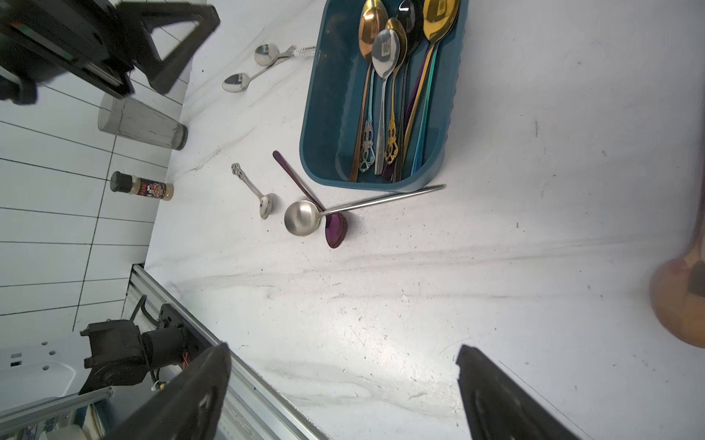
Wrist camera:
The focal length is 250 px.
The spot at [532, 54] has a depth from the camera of 9.3in.
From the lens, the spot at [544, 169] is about 8.7in away.
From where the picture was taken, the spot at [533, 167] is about 8.9in away.
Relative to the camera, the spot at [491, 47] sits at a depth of 10.1in.
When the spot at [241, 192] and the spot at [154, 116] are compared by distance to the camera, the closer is the spot at [241, 192].
